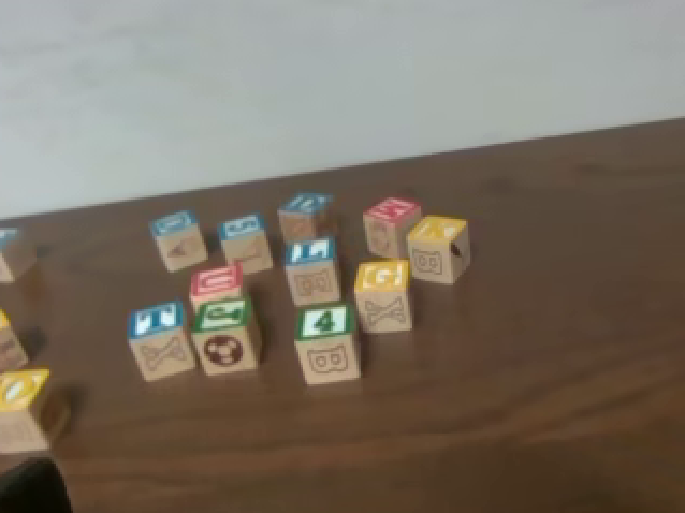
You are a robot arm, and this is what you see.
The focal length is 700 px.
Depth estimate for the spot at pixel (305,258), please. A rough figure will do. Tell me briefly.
43 centimeters from the camera.

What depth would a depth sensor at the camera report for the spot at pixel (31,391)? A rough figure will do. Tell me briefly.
37 centimeters or so.

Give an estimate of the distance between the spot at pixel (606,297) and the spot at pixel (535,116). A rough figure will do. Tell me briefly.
25 centimeters

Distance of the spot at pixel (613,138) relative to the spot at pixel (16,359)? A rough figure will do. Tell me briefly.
~48 centimeters

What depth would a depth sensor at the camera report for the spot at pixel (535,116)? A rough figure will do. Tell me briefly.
Estimated at 60 centimeters.

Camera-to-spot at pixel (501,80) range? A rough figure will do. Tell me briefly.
Roughly 59 centimeters.

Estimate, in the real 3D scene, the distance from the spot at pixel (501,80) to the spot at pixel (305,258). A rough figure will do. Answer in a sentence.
The distance is about 27 centimeters.

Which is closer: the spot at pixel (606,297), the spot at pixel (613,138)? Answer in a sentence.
The spot at pixel (606,297) is closer to the camera.

